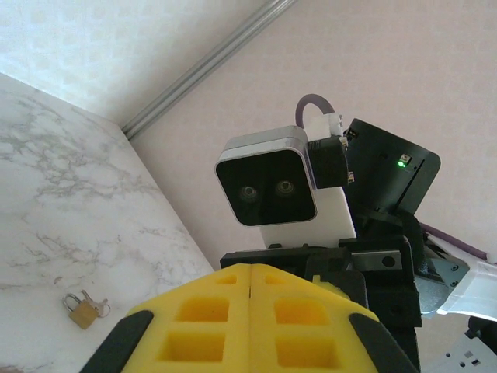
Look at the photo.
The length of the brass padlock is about 44 millimeters.
